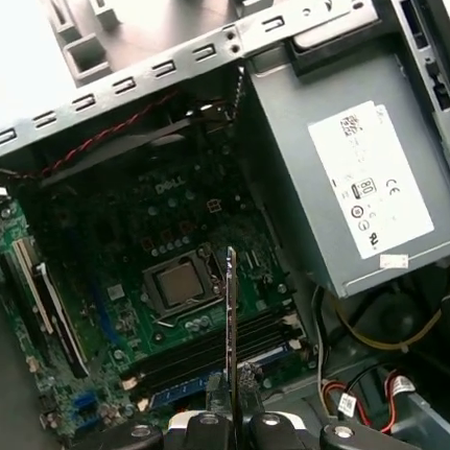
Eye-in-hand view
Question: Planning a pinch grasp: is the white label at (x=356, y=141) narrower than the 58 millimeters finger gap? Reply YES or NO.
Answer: YES

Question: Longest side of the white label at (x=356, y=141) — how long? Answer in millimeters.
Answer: 77

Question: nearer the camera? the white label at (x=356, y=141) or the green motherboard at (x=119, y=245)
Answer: white label

